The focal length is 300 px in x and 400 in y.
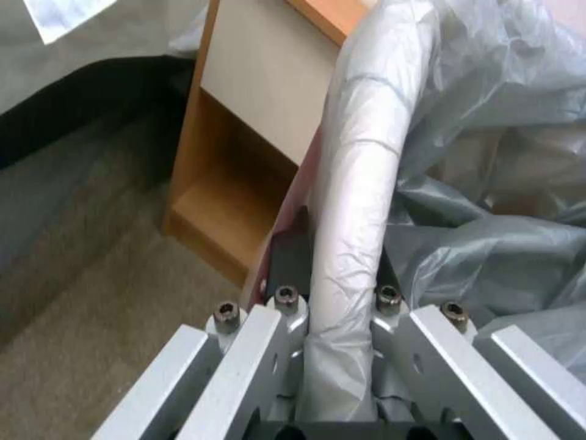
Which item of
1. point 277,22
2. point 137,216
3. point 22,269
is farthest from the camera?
point 137,216

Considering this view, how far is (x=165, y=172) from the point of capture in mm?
696

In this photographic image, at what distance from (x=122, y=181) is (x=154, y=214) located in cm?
9.0

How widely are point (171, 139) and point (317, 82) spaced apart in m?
0.493

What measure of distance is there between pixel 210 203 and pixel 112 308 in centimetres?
23.4

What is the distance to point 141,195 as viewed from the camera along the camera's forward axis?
637mm

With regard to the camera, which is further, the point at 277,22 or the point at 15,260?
the point at 15,260

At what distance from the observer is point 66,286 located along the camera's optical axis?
0.486 metres

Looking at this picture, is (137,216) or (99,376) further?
(137,216)

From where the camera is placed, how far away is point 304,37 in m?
0.385

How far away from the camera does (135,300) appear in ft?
1.716

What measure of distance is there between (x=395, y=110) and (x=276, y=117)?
1.181ft

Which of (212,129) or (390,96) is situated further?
(212,129)

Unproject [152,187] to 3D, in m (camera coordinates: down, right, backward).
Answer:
(-0.054, -0.311, -0.658)

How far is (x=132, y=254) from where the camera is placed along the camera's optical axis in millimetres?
563

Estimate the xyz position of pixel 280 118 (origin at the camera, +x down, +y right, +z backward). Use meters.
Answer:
(-0.112, -0.019, -0.443)

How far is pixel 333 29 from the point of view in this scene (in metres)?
0.360

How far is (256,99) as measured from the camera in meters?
0.442

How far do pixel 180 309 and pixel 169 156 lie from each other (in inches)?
12.27

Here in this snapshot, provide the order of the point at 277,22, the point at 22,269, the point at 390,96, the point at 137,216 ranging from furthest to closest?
the point at 137,216 > the point at 22,269 > the point at 277,22 > the point at 390,96

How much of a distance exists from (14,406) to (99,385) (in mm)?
93

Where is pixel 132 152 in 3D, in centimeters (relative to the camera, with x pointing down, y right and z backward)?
(-11.6, -36.8, -68.1)

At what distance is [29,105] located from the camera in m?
0.270
